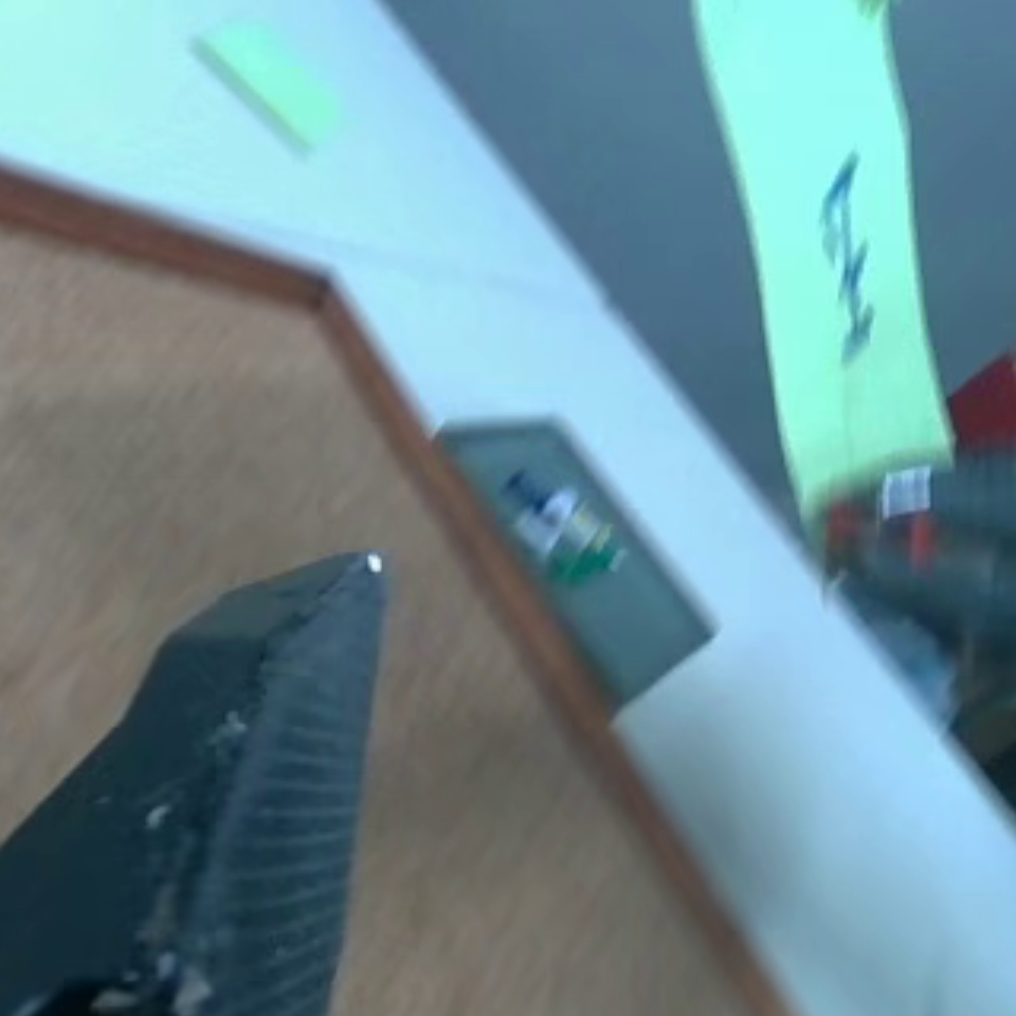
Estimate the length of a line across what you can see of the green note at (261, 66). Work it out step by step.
Actual span ≈ 5.5 cm
Edge pixels: (221, 28), (332, 133)
Span in the image = √((332 - 221)² + (133 - 28)²) = 153 px
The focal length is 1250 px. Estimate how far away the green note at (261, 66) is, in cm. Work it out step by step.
Depth = focal length · actual span / span in the image = 1250 · 5.5 / 153 = 44.9 cm
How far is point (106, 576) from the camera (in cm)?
20.1
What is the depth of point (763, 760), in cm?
40.5
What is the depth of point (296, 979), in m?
0.074
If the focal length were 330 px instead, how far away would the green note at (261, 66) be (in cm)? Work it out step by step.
Depth = focal length · actual span / span in the image = 330 · 5.5 / 153 = 11.9 cm
